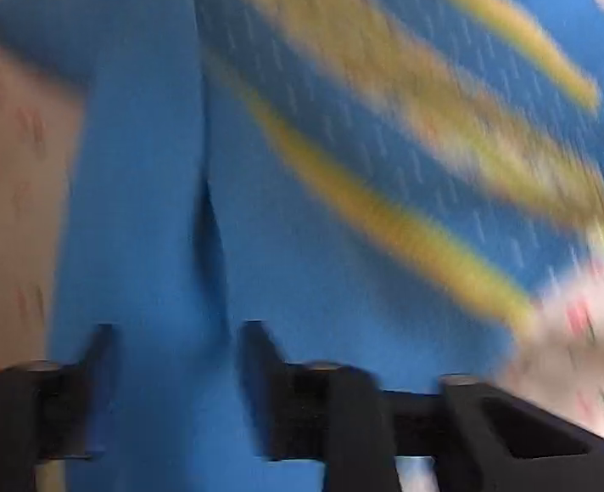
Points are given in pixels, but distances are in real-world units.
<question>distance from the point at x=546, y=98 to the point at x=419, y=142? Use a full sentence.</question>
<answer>A straight line from the point at x=546, y=98 to the point at x=419, y=142 would be 9 cm long.</answer>
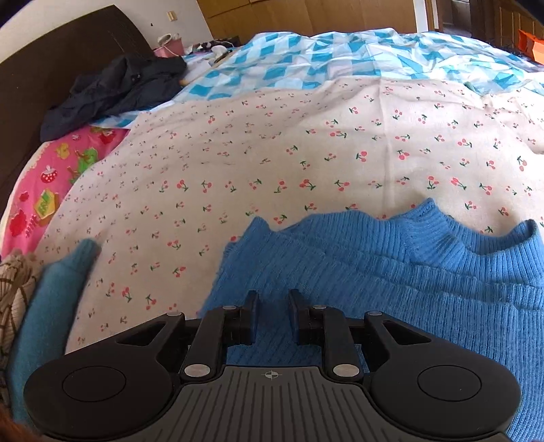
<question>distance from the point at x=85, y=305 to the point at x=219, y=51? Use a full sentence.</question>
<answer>A straight line from the point at x=85, y=305 to the point at x=219, y=51 would be 105 cm long.</answer>
